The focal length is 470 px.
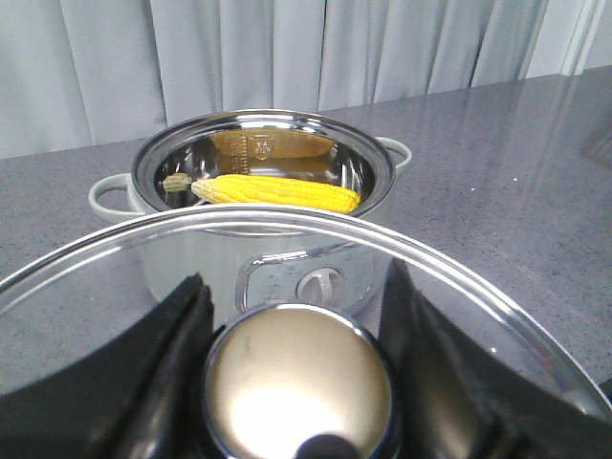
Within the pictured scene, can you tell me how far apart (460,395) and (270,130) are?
469 millimetres

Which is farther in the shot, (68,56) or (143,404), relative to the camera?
(68,56)

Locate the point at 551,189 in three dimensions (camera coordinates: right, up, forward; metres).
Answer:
(0.348, 0.026, 0.674)

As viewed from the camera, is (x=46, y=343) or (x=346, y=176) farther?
(x=346, y=176)

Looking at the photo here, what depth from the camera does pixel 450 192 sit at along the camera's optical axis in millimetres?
658

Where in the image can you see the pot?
[277,248]

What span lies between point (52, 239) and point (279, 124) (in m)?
0.287

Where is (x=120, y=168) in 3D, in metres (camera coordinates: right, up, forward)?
(-0.267, 0.056, 0.673)

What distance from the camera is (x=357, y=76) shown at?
89.8 centimetres

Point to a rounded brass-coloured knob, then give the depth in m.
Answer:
[299, 378], 0.091 m

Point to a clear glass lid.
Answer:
(458,286)

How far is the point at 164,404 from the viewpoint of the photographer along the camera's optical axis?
0.082 meters

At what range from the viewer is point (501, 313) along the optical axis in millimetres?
168

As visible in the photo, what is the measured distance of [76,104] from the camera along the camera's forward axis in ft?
2.248

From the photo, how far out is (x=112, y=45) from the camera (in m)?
0.664

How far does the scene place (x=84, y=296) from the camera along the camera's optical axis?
0.446m

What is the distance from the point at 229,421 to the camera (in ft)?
0.276

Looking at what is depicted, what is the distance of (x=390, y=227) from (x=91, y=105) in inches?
18.47

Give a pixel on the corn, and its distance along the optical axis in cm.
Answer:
(277, 194), 45.8 cm

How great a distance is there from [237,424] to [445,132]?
0.813 metres
